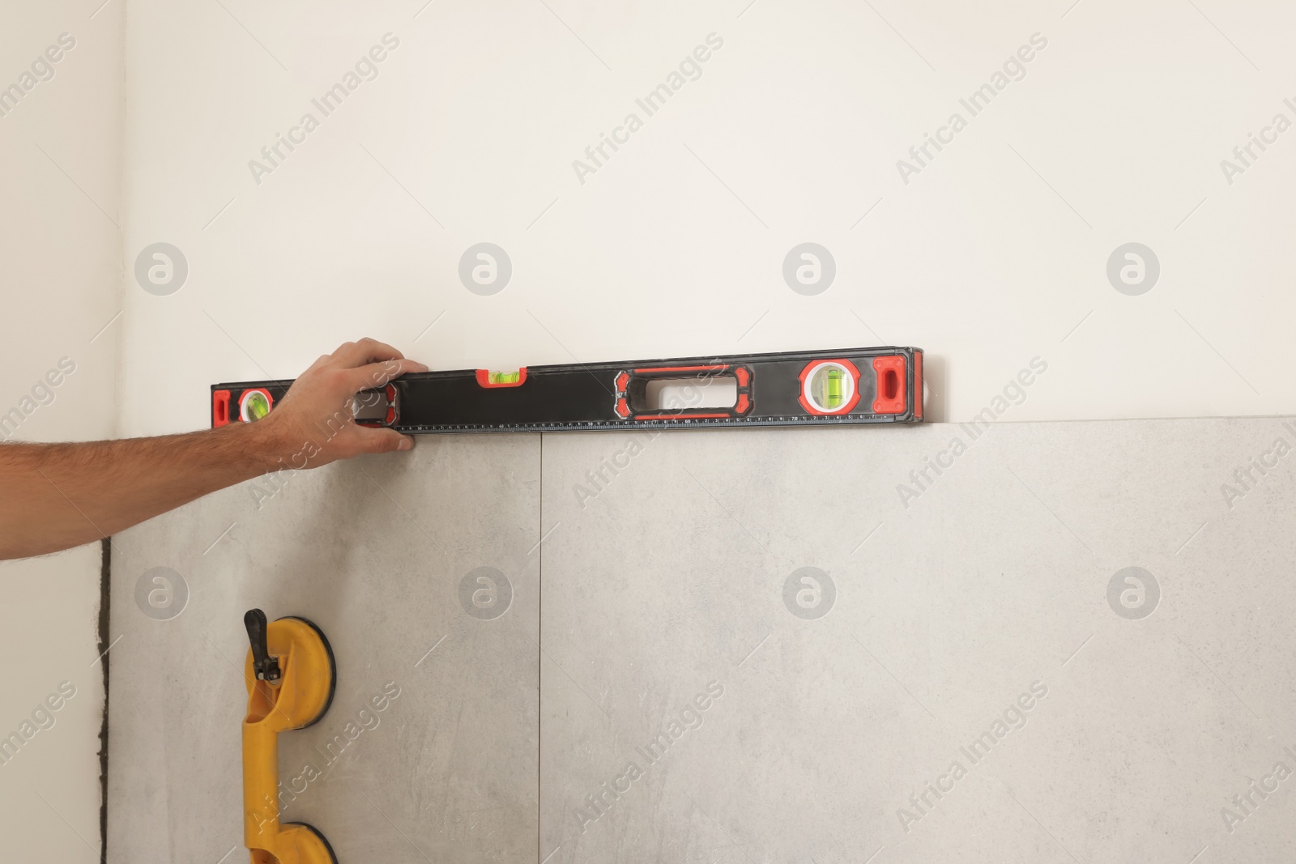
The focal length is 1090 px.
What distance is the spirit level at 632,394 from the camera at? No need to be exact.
About 866 millimeters
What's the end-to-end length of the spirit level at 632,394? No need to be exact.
About 560 millimeters
